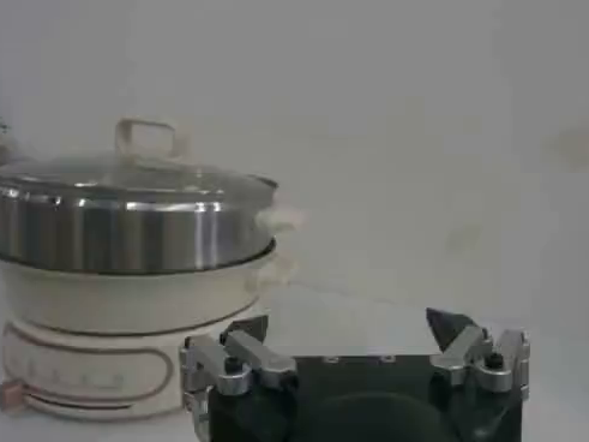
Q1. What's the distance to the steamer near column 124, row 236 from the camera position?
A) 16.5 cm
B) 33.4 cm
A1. B) 33.4 cm

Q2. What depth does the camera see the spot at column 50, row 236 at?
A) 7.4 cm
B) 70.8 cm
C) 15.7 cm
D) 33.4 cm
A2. D) 33.4 cm

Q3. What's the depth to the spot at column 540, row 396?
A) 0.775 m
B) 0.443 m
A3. B) 0.443 m

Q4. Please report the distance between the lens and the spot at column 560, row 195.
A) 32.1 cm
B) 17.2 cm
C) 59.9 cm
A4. C) 59.9 cm

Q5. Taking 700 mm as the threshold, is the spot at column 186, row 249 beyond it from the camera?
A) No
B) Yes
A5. A) No

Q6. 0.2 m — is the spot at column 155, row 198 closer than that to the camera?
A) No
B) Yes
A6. A) No

